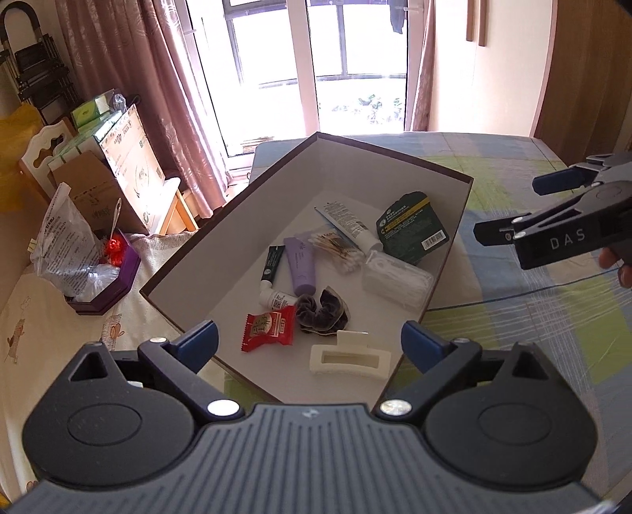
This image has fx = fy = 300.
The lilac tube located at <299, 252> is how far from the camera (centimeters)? 40.7cm
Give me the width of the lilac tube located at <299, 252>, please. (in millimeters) 32mm
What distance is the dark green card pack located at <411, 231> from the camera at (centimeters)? 38.4cm
